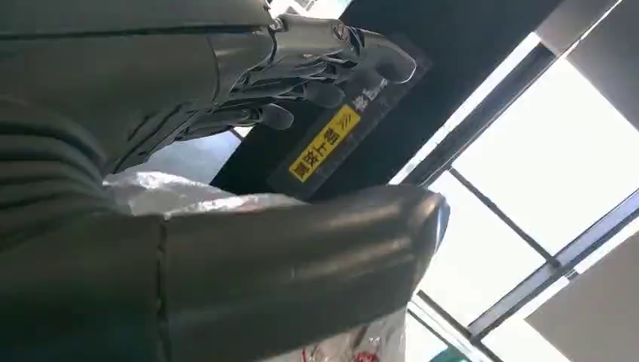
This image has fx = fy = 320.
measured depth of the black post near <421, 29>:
11.9 inches
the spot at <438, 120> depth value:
12.3 inches
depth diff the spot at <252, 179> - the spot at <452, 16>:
2.9 inches
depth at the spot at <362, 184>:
13.5 inches
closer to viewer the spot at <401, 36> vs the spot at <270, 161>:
the spot at <401, 36>
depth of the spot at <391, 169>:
13.1 inches
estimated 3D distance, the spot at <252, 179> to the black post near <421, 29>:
9.2 inches
